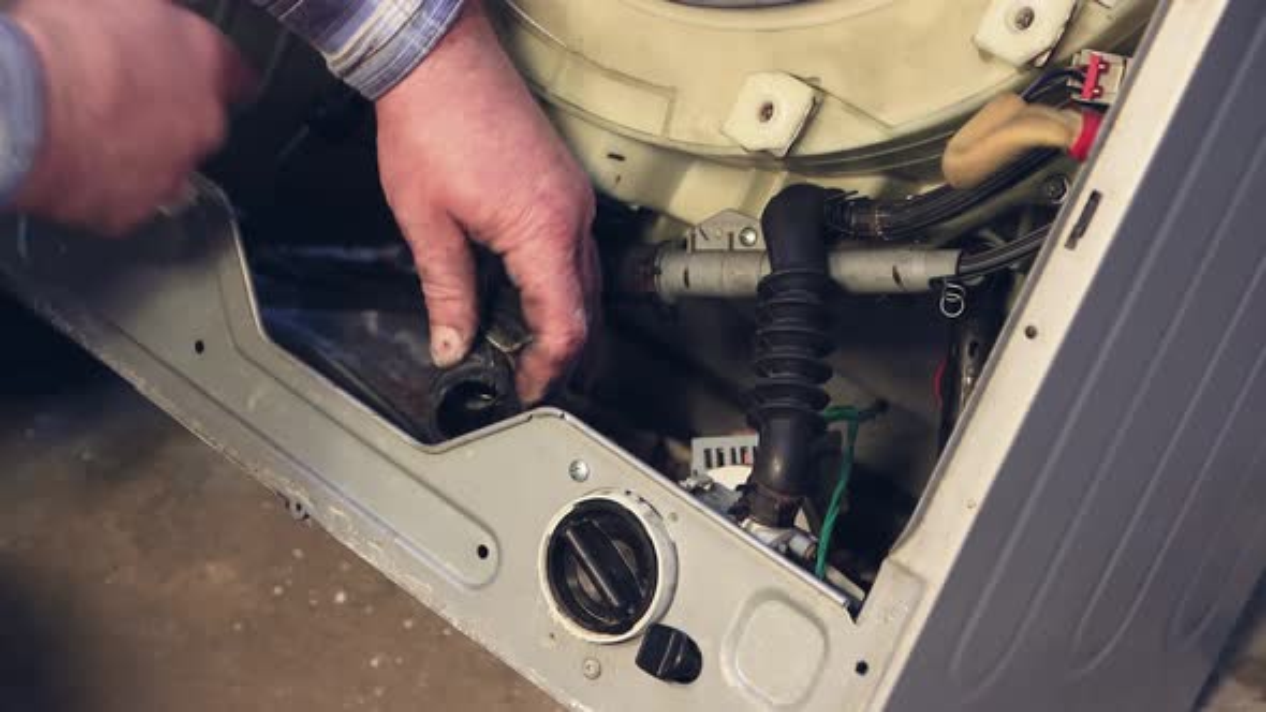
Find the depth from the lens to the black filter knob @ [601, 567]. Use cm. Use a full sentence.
The distance from the camera to the black filter knob @ [601, 567] is 101.2 centimeters.

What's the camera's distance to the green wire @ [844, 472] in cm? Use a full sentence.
Along the camera's viewing axis, the green wire @ [844, 472] is 109.9 centimeters out.

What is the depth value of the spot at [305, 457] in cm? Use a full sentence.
Seen from the camera, the spot at [305, 457] lies at a depth of 111.1 centimeters.

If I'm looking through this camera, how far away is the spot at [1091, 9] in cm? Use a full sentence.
The image puts the spot at [1091, 9] at a depth of 103.2 centimeters.

